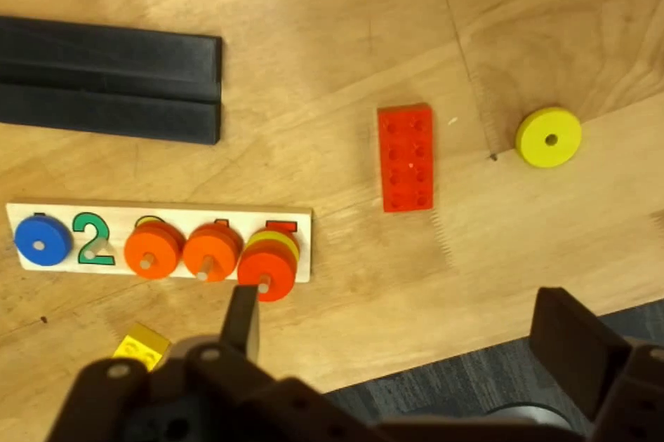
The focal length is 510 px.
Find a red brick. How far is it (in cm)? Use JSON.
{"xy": [406, 158], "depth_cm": 31.2}
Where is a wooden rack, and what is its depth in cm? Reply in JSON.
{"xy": [302, 250], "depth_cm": 35.2}
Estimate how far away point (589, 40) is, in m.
0.29
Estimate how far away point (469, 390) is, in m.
1.22
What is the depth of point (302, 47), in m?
0.30
